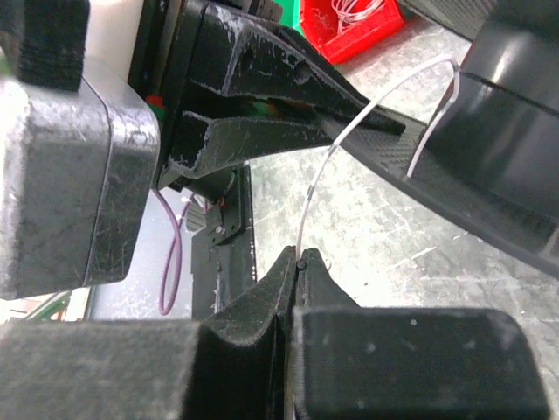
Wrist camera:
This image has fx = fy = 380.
Is pixel (x=194, y=235) in excess of 30 centimetres from the lens?
Options: Yes | No
=> Yes
Can you see whether pixel (x=96, y=297) or pixel (x=202, y=142) is farther from the camera?
Options: pixel (x=96, y=297) | pixel (x=202, y=142)
=> pixel (x=96, y=297)
Quick one: pixel (x=139, y=241) or pixel (x=358, y=140), which is farther out from the camera?
Options: pixel (x=139, y=241) | pixel (x=358, y=140)
=> pixel (x=139, y=241)
Checking: how far is pixel (x=202, y=142) from pixel (x=358, y=140)?
Options: 2.8 centimetres | 1.3 centimetres | 6.0 centimetres
=> 6.0 centimetres
